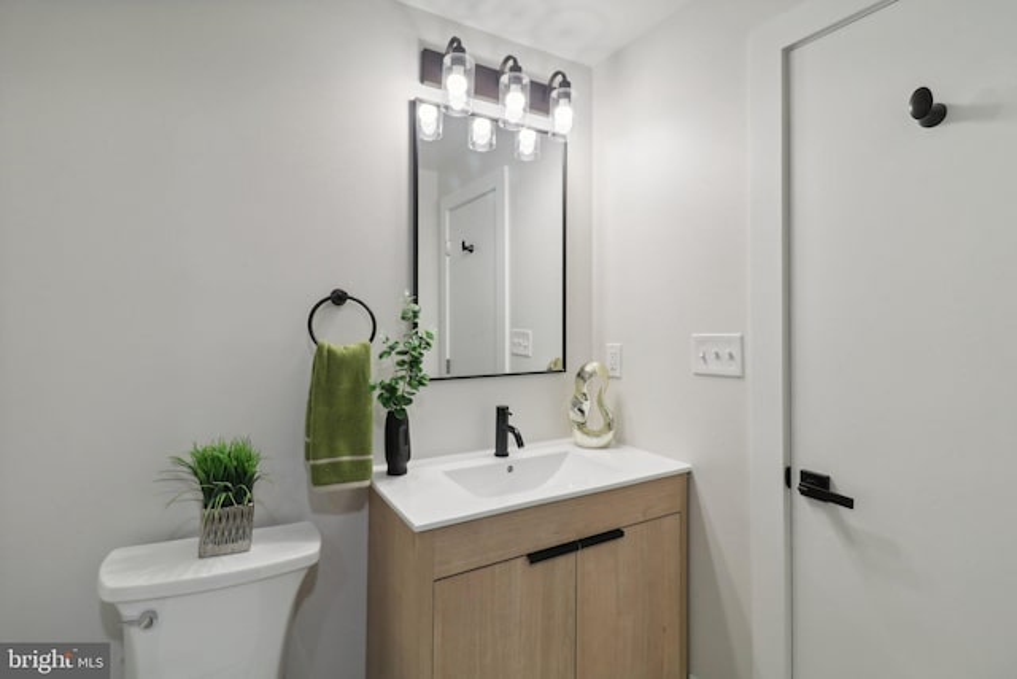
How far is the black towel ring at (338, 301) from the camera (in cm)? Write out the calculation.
Edges: (307, 319), (376, 319)
Actual span ~ 21.0 cm
Span in pixels = 376 - 307 = 69 px
Focal length ~ 480 px
Distance = focal length * actual span / span in pixels = 480 * 21.0 / 69 = 146.1 cm
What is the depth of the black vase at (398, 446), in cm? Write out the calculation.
Edges: (397, 409), (397, 476)
Actual span ~ 19.9 cm
Span in pixels = 476 - 409 = 67 px
Distance = focal length * actual span / span in pixels = 480 * 19.9 / 67 = 142.6 cm
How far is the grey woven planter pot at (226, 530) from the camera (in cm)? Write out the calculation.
Edges: (199, 530), (253, 530)
Actual span ~ 12.9 cm
Span in pixels = 253 - 199 = 54 px
Distance = focal length * actual span / span in pixels = 480 * 12.9 / 54 = 114.7 cm
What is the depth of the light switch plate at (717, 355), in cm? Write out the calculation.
Edges: (691, 354), (743, 354)
Actual span ~ 15.7 cm
Span in pixels = 743 - 691 = 52 px
Distance = focal length * actual span / span in pixels = 480 * 15.7 / 52 = 144.9 cm
